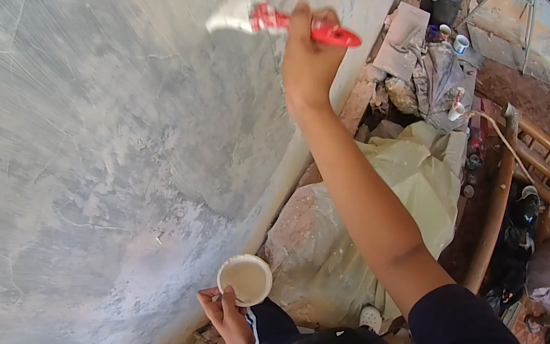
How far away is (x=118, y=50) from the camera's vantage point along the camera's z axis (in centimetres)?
23.2

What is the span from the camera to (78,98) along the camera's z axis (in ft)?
0.713

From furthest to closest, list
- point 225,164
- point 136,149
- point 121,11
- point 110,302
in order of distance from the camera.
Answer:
point 225,164
point 110,302
point 136,149
point 121,11

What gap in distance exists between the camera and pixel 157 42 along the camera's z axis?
0.897 ft

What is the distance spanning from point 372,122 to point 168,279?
1482mm

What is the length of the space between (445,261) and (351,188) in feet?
6.128

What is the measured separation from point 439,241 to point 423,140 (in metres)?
0.604

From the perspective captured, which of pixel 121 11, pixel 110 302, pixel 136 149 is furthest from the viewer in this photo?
pixel 110 302

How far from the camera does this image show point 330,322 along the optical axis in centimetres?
136.5

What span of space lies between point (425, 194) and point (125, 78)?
1.054 m

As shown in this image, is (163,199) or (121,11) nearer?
(121,11)

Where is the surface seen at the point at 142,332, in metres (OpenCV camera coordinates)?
(-0.365, 0.470, 0.631)

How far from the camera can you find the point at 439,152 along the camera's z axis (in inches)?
56.86

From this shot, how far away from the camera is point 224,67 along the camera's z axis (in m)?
0.418

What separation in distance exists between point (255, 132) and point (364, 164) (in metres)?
0.390

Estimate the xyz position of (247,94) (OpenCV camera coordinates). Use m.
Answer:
(-0.053, -0.152, 0.530)

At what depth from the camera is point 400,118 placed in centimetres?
162.8

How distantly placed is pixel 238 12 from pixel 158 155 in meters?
0.232

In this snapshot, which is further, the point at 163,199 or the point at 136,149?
the point at 163,199

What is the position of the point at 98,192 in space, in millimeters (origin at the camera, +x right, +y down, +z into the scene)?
(-223, 30, 302)

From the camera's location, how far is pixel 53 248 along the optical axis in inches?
10.21

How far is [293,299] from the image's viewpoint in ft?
4.500
